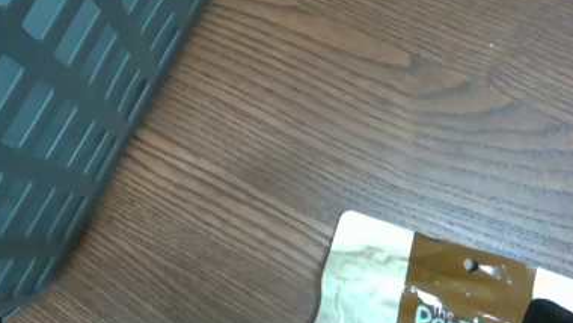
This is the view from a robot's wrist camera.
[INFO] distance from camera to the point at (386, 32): 32.6 centimeters
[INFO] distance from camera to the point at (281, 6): 33.3 centimeters
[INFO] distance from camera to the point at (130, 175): 31.3 centimeters
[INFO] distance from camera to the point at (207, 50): 32.9 centimeters
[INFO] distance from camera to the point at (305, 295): 29.3 centimeters
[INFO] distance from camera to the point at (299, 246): 29.9 centimeters
